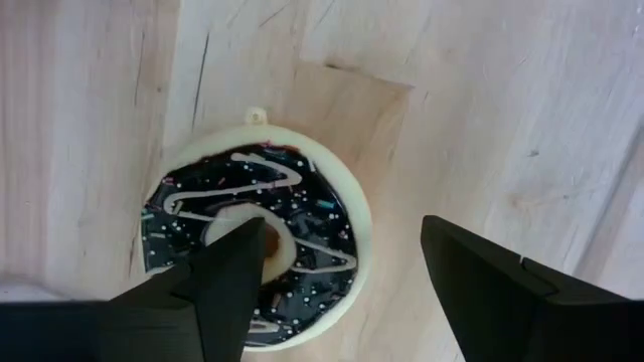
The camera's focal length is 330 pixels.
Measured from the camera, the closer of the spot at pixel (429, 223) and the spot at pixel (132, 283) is the spot at pixel (429, 223).
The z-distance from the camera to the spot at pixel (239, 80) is 0.123 m.
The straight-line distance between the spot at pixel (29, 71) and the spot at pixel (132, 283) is 0.093 m.
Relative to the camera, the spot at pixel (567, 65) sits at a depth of 0.120 m.
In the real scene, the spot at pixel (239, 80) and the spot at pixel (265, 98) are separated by 0.011 m, point to point.
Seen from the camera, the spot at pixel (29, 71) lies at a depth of 0.123 m.
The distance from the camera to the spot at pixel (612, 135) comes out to 0.125 m.
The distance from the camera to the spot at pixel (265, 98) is 0.124 m.
